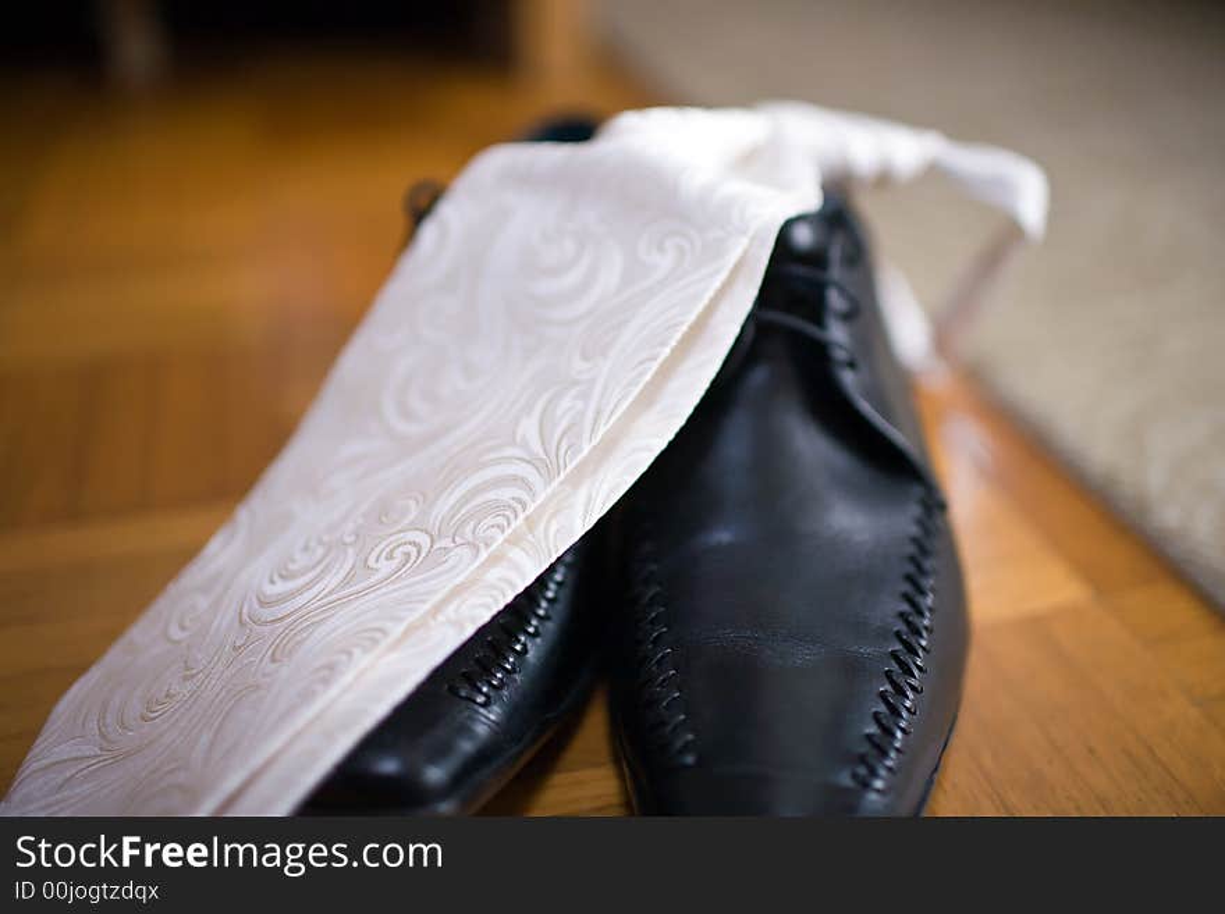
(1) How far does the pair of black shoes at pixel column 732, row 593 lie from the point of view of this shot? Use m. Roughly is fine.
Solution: ~0.52 meters
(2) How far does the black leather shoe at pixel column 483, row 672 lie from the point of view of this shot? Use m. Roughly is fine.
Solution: ~0.50 meters
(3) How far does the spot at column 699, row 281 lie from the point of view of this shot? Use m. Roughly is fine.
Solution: ~0.54 meters
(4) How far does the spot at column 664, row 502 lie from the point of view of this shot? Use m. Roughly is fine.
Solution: ~0.55 meters
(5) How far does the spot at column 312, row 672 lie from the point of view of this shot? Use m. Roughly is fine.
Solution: ~0.47 meters
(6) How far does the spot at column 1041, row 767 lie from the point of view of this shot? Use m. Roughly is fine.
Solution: ~0.55 meters
